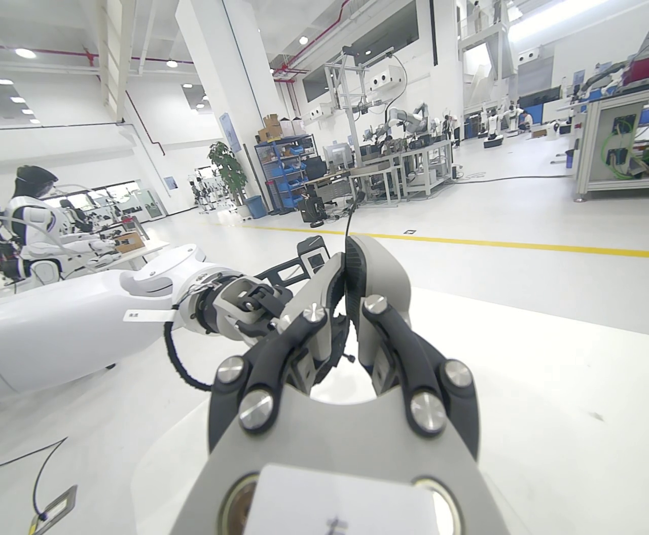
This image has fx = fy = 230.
**Question:** Please verify whether the lens is less than 53 centimetres from the point at (543,393).
**Answer:** Yes

**Question:** How far off is the point at (493,238) from the point at (535,186)?
**Answer:** 172 centimetres

**Question:** I want to know how far the point at (530,163) is from the camera.
**Answer:** 405 centimetres

**Question:** Guess how far the point at (495,299) is from the lens.
**Answer:** 145 centimetres

**Question:** Is the point at (493,238) farther from the camera than the point at (535,186)?
**Answer:** No

**Question:** how far away is the point at (597,409) from the camera in this shot
**Answer:** 29 centimetres

**Question:** Depth estimate for the point at (124,244), please.
**Answer:** 208 centimetres

